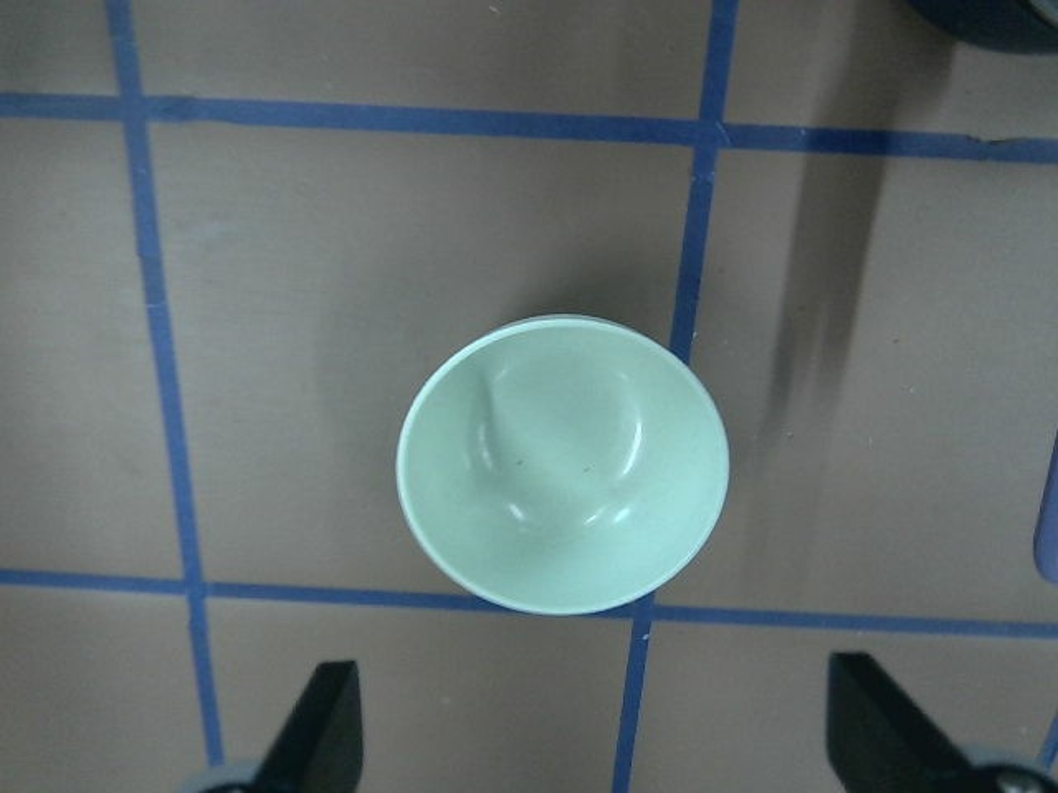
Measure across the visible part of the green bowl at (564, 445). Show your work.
Physical span ≈ 12.2 cm
Opposite edges: (417, 538), (706, 394)
Span in pixels = √((706 - 417)² + (538 - 394)²) = 323 px
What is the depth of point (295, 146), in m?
0.293
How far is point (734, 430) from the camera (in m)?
0.333
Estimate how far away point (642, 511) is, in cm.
32.3
